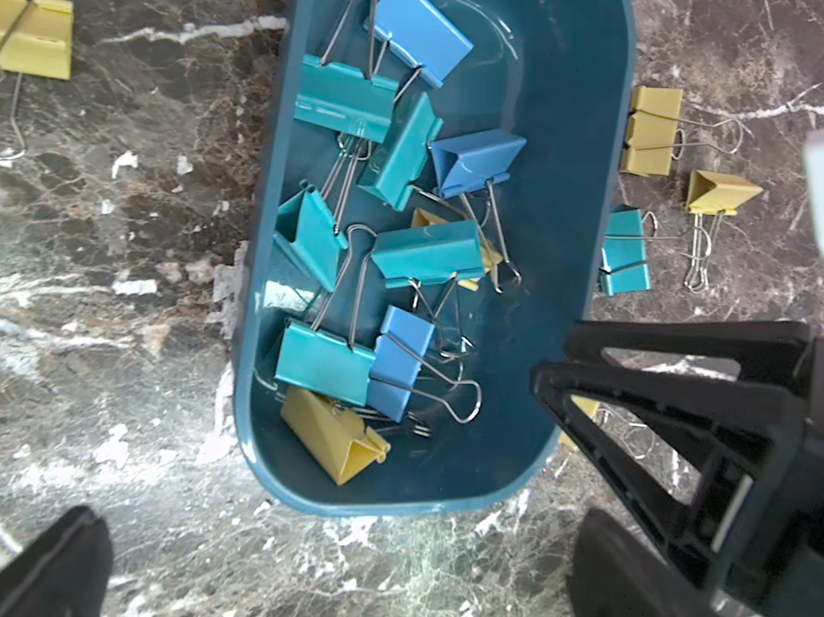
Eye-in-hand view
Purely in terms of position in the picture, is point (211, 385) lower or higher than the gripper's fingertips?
higher
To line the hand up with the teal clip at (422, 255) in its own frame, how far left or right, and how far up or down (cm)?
4.2cm right, 3.0cm down
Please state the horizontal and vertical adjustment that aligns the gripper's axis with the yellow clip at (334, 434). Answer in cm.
0.1cm left, 7.9cm down
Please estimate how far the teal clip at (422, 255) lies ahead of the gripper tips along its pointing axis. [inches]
6.2in
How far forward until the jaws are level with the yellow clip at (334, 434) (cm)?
10.0cm
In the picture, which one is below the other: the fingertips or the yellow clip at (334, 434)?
the fingertips
